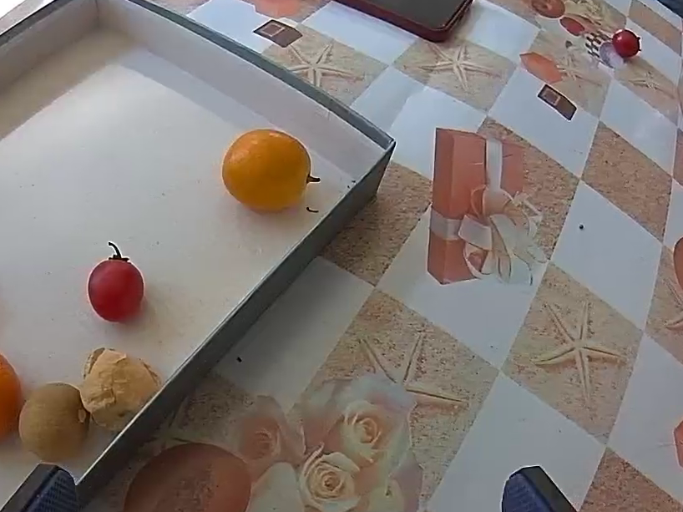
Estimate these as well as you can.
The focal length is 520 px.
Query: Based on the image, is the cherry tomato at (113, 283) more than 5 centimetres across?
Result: No.
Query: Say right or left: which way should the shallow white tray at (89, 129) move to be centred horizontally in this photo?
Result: right
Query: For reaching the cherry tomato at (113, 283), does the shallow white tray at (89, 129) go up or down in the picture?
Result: down
